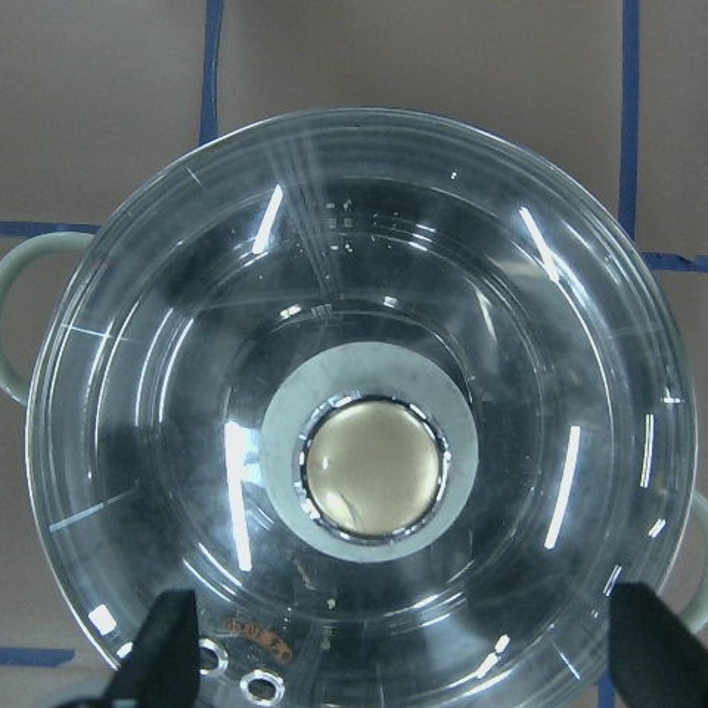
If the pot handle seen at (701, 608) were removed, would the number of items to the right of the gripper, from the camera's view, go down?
Yes.
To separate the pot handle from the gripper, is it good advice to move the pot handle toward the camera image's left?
No.
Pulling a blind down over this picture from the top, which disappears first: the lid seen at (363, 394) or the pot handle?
The lid.
